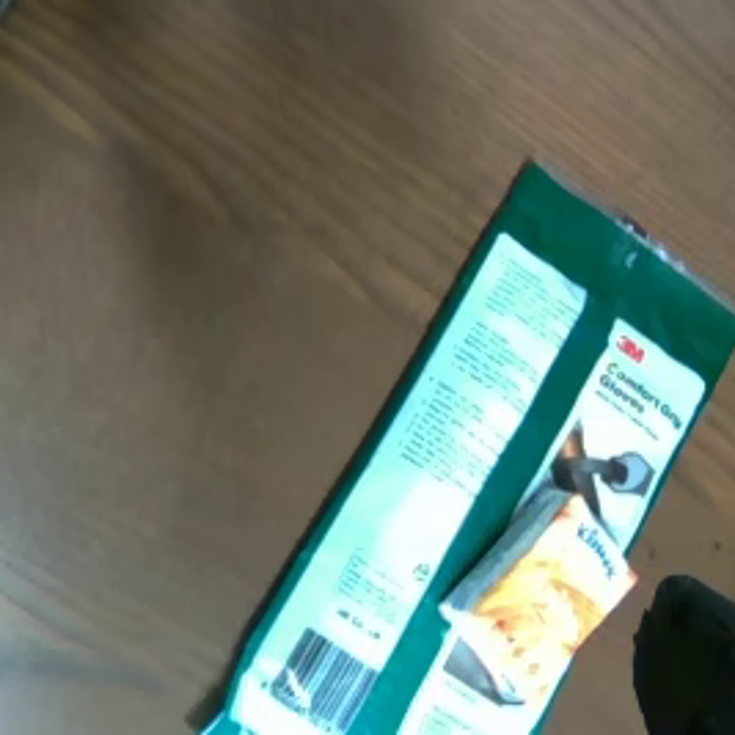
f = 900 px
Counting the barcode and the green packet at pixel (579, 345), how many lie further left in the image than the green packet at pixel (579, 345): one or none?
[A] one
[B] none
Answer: A
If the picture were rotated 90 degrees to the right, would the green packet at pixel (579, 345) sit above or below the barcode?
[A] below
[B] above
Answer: A
